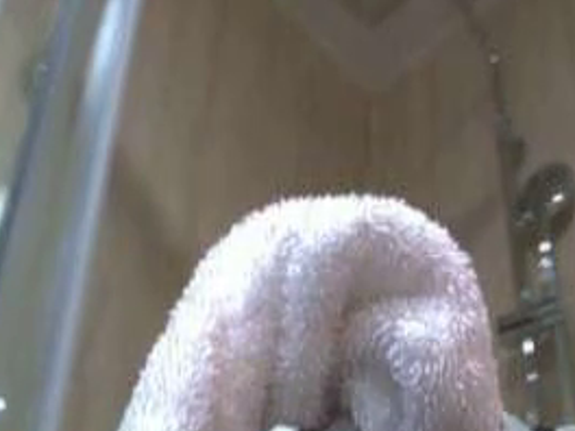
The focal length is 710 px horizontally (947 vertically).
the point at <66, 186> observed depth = 0.56 m
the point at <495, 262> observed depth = 1.22 m
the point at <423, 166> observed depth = 1.47 m
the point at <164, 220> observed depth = 1.17 m
